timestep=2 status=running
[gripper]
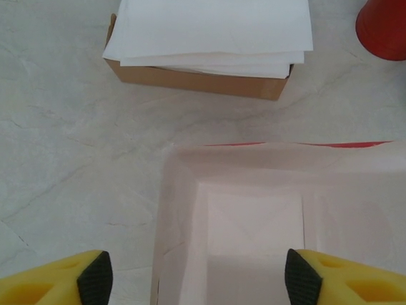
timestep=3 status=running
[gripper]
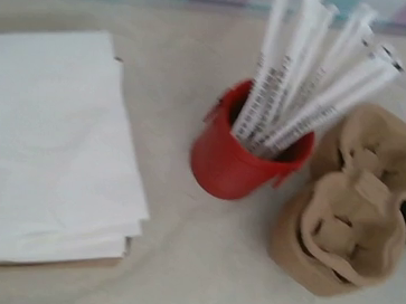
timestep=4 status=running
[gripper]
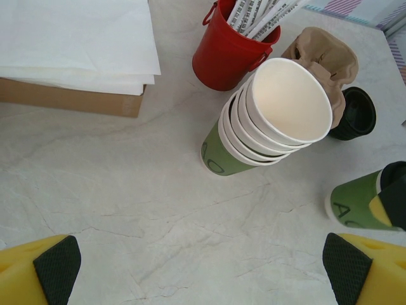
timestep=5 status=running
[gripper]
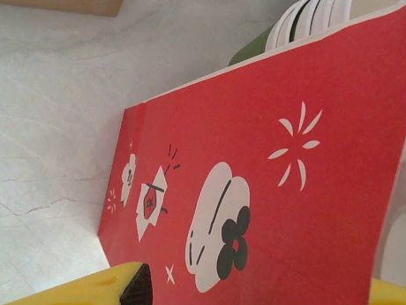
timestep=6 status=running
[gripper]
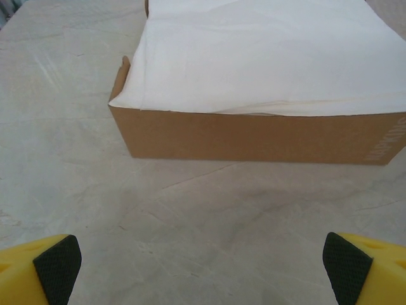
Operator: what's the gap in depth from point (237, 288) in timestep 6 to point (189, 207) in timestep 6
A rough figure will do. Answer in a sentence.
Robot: The extra depth of point (189, 207) in timestep 6 over point (237, 288) in timestep 6 is 0.03 m.
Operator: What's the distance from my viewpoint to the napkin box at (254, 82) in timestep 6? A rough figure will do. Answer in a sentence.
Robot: Relative to the camera, the napkin box at (254, 82) in timestep 6 sits at a depth of 0.16 m.
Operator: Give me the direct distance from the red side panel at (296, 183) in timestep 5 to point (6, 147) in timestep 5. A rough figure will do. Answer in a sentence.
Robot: Point (6, 147) in timestep 5 lies at a distance from the red side panel at (296, 183) in timestep 5 of about 0.25 m.
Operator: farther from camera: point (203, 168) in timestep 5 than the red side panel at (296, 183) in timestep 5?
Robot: yes
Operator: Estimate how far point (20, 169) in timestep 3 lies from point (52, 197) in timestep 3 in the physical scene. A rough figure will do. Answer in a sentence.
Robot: A straight line from point (52, 197) in timestep 3 to point (20, 169) in timestep 3 would be 0.04 m long.
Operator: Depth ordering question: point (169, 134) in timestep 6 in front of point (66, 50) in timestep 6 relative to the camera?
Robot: yes
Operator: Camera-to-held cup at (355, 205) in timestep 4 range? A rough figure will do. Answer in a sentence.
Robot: The depth of the held cup at (355, 205) in timestep 4 is 0.34 m.
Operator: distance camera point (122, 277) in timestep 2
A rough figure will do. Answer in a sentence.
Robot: Relative to the camera, point (122, 277) in timestep 2 sits at a depth of 0.32 m.
